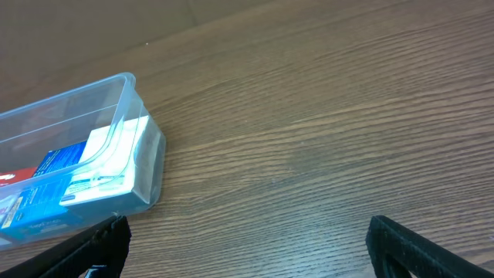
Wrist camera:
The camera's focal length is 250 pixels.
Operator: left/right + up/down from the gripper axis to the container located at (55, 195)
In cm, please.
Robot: Left by 20.7 centimeters, then down by 9.9 centimeters
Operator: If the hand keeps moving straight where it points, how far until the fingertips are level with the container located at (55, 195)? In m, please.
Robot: Approx. 0.147 meters
